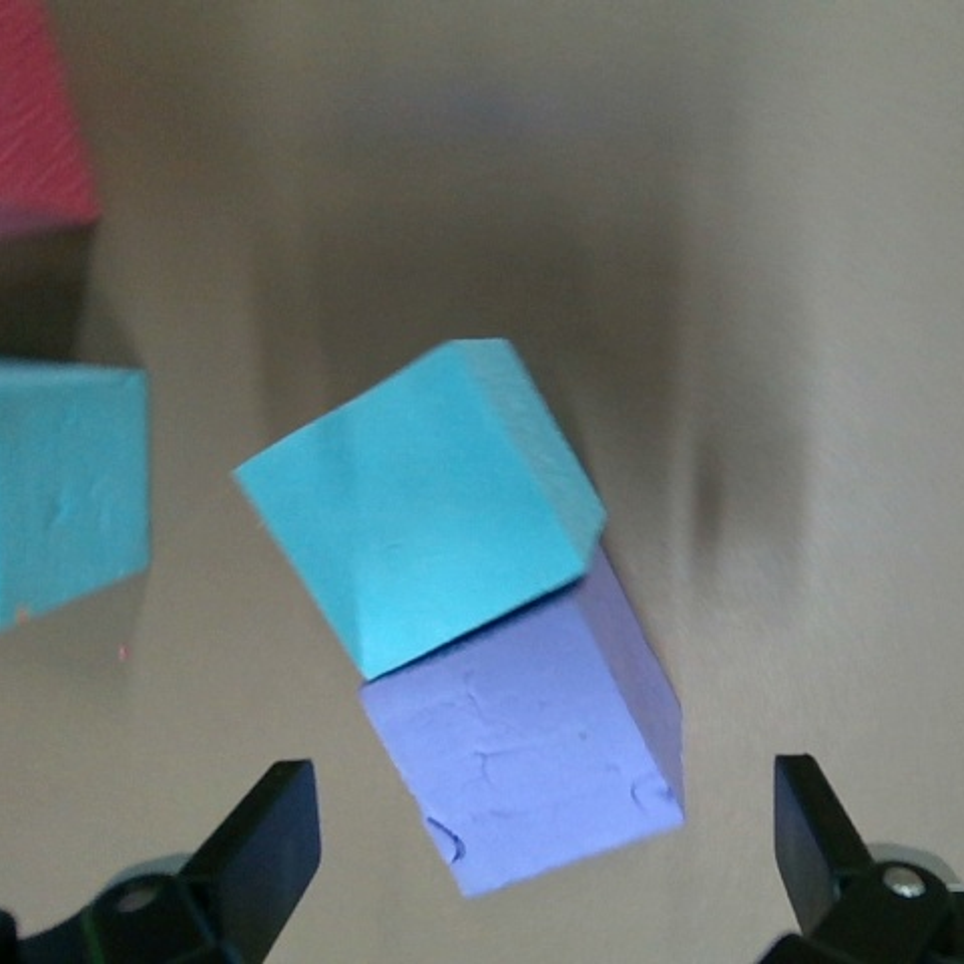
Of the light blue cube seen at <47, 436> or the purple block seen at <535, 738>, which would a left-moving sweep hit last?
the light blue cube
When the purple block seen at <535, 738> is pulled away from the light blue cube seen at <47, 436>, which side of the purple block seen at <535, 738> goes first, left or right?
right
